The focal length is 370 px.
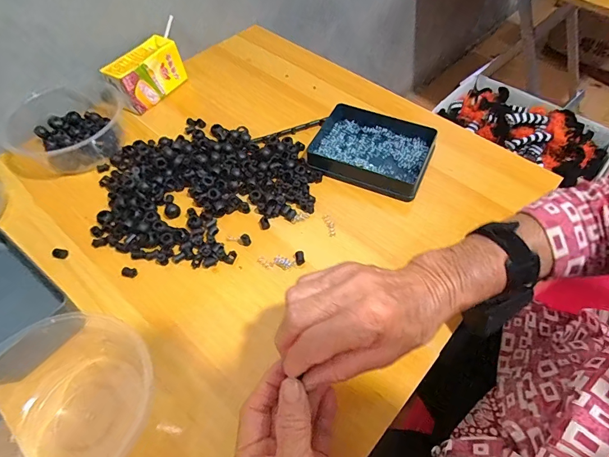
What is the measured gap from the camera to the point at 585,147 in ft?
2.56

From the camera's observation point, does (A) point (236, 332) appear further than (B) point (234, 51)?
No

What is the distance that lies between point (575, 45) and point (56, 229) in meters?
1.63

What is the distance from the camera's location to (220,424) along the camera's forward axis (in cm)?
33.1

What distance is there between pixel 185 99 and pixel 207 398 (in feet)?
1.48

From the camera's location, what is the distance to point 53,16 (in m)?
0.52

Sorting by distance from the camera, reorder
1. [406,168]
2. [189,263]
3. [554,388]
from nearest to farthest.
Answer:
[554,388] < [189,263] < [406,168]

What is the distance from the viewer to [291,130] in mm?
530

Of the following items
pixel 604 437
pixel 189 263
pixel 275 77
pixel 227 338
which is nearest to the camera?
pixel 604 437

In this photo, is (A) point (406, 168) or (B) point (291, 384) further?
(A) point (406, 168)

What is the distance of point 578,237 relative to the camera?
0.29 meters

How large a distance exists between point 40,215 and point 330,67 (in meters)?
0.46

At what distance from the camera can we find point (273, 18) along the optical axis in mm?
797

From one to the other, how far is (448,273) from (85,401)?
1.109 ft

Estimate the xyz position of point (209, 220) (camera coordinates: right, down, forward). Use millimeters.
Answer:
(-110, -10, 450)

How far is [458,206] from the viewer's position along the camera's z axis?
44.1 centimetres

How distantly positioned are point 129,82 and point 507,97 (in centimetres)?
89.1

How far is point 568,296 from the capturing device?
1.366 feet

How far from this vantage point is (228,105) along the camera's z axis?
58.4 centimetres

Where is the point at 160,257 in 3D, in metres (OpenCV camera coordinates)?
(-0.158, 0.033, 0.428)

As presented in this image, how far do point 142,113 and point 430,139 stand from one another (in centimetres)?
42.6

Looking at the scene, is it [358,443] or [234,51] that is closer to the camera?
[358,443]

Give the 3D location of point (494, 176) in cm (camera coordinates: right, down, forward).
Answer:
(24.9, -6.9, 46.2)
